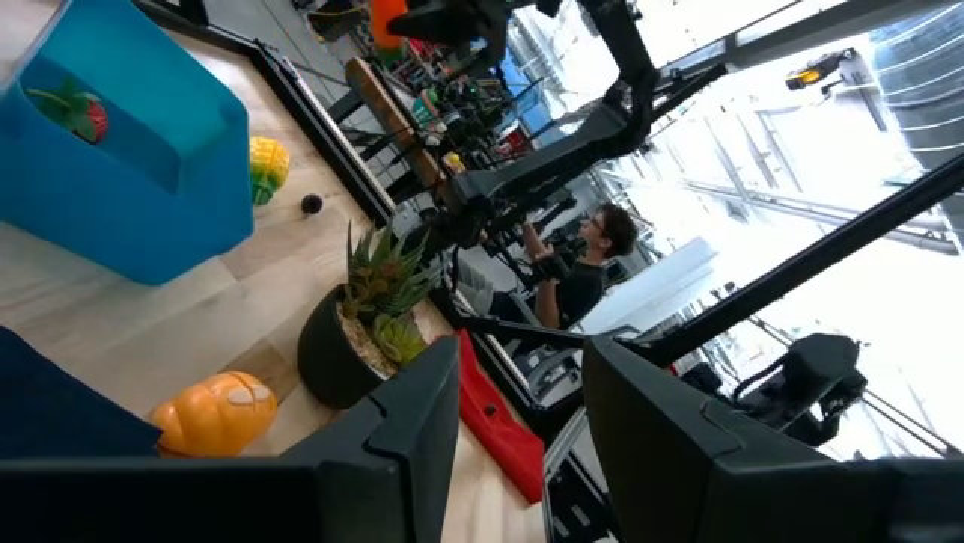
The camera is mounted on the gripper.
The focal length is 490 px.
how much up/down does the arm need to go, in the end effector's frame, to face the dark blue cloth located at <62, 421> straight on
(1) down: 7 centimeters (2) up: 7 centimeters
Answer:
1
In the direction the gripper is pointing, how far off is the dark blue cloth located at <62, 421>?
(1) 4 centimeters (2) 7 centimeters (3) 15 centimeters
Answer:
2
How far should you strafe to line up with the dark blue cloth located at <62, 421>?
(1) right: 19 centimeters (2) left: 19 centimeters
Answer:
2
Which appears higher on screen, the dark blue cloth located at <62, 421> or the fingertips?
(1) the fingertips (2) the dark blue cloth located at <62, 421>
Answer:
1
